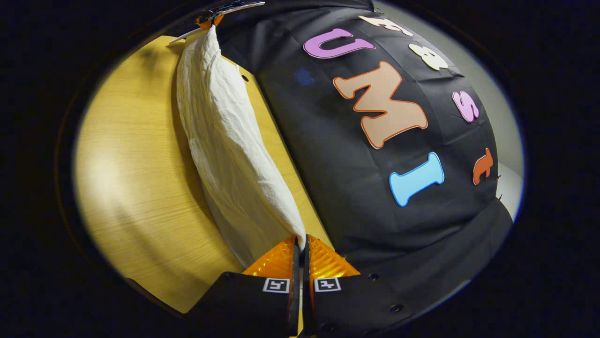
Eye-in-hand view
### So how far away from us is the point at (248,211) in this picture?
It's 15.0 centimetres away.

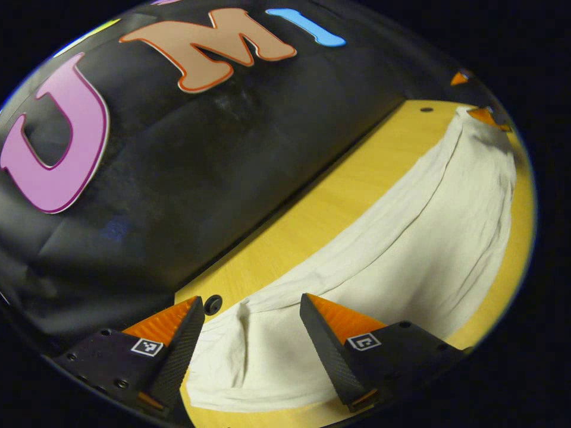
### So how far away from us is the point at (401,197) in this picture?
It's 27.0 centimetres away.

